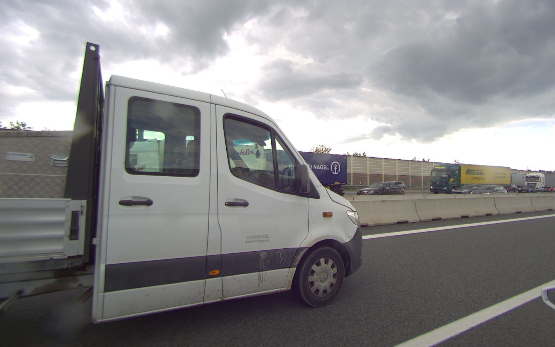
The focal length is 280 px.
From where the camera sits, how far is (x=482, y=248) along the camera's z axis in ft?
20.5

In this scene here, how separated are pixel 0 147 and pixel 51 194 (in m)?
0.42

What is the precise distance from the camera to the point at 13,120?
201 centimetres

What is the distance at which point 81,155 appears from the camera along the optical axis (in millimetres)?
2183

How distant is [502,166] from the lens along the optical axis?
142 ft

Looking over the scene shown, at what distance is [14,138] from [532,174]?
80.9m

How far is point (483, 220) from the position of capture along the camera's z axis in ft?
34.1

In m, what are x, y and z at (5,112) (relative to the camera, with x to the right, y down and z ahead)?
(-1.92, -0.42, 1.99)

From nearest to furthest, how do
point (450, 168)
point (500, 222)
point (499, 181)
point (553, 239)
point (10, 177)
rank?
point (10, 177) → point (553, 239) → point (500, 222) → point (450, 168) → point (499, 181)

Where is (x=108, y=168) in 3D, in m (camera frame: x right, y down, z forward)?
(-1.35, -0.05, 2.25)

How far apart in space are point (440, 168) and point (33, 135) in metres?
41.7

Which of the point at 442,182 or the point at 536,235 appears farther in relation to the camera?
the point at 442,182

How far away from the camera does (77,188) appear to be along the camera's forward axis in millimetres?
2103

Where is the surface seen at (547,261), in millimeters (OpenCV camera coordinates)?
(5028, 1546, 5346)

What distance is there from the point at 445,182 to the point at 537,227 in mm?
30055

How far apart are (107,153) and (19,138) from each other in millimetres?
537

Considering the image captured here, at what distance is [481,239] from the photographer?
7.20 metres

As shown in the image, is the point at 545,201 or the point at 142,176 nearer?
the point at 142,176

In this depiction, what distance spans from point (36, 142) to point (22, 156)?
0.44ft

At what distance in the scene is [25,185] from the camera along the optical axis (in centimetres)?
188

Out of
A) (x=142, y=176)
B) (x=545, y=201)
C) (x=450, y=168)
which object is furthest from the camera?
(x=450, y=168)

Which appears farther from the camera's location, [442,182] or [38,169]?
[442,182]

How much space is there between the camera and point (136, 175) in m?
2.42
